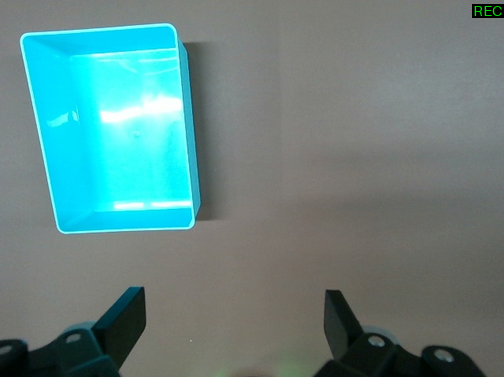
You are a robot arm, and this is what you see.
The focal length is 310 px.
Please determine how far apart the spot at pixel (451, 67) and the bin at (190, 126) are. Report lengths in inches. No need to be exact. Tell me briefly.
It's about 19 inches.
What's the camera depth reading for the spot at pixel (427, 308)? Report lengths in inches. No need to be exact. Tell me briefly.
I'd estimate 25 inches.
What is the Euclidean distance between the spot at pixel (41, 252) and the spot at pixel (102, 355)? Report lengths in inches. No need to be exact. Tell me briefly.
Just about 27 inches.
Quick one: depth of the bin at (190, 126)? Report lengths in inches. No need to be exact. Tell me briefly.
Its depth is about 21 inches.
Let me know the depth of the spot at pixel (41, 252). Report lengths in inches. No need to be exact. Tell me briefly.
It's roughly 25 inches from the lens.
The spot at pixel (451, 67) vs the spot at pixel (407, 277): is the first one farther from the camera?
no
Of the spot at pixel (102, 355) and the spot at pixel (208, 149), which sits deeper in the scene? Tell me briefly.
the spot at pixel (208, 149)
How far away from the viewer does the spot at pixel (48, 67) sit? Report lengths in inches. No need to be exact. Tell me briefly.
It's about 20 inches away.
